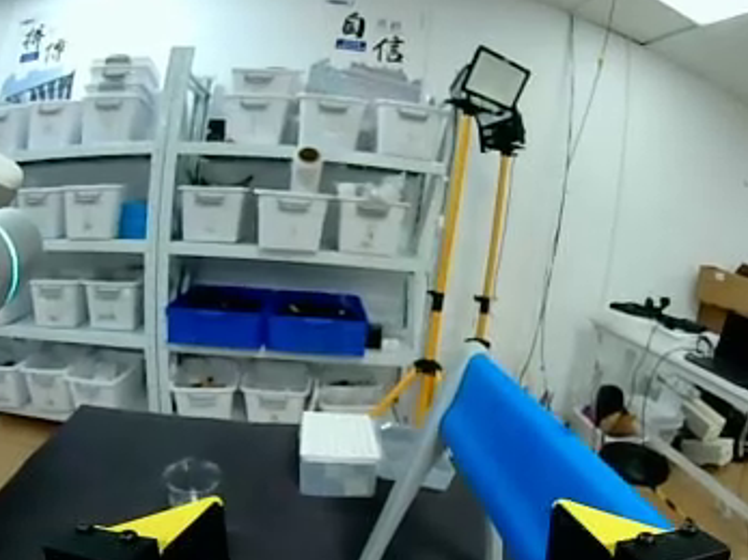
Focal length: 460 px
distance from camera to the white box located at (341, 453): 23 in
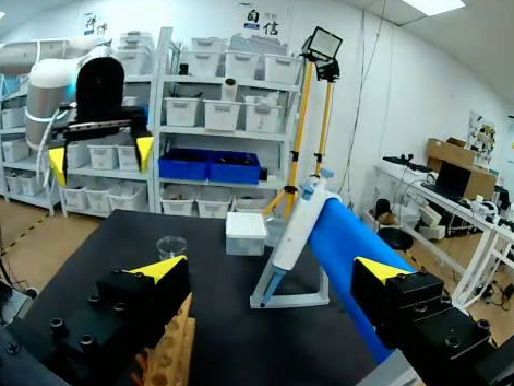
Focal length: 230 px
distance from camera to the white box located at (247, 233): 23 in
